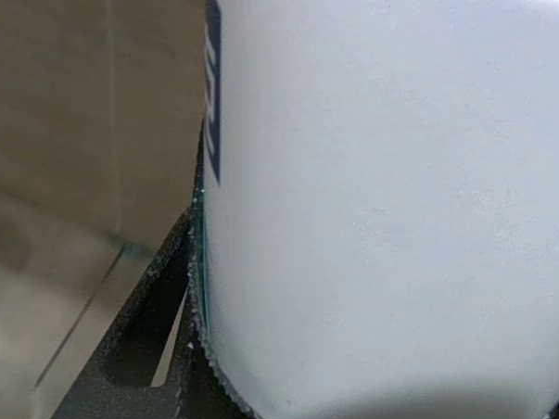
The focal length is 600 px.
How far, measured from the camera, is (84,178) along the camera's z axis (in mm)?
473

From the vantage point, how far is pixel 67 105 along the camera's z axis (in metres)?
0.416

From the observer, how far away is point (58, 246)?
51.4cm

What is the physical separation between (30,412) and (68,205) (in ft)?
0.567

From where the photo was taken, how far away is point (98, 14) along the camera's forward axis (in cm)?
35.2

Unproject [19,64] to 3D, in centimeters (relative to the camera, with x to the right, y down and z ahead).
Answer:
(-17.0, -9.4, 40.0)

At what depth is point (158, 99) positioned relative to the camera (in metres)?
0.386

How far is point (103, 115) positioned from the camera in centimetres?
41.3

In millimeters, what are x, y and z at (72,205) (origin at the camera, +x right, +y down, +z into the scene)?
(-173, -3, 505)

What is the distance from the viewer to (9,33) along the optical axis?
1.253 ft

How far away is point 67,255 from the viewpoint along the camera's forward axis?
509mm

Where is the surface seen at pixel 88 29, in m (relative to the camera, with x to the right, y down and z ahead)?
(-0.112, -0.106, 0.361)

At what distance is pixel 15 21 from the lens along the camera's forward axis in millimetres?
375
